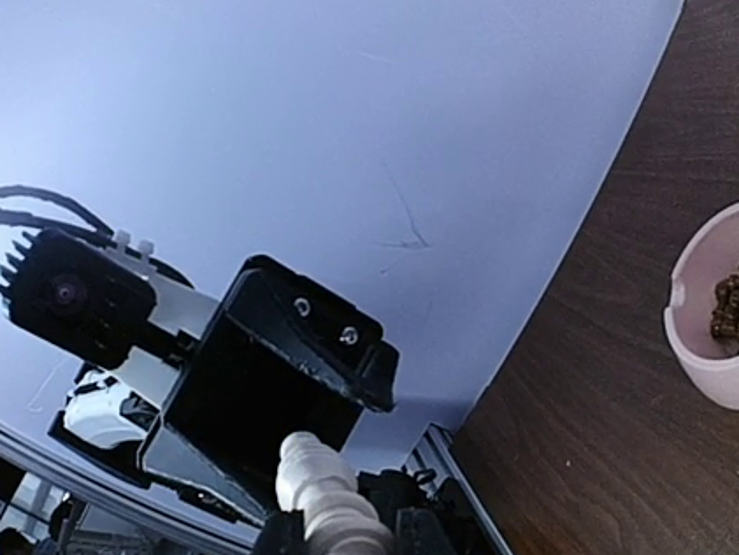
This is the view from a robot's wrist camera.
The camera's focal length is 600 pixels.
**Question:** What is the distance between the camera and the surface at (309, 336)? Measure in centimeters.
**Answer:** 18.1 cm

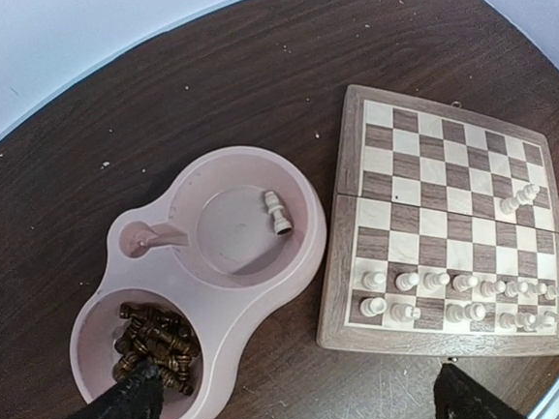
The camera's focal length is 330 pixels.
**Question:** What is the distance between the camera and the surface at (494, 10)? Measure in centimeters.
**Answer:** 47.3 cm

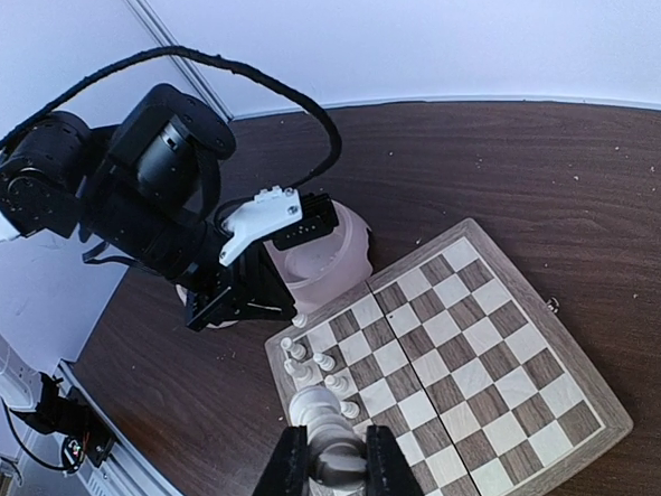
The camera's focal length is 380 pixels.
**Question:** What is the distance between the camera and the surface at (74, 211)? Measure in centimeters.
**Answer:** 20.9 cm

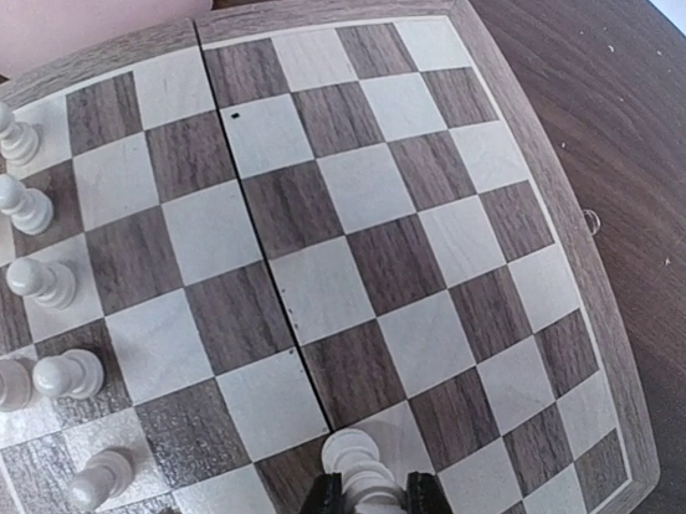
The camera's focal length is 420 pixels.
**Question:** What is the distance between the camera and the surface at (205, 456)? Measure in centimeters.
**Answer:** 12.1 cm

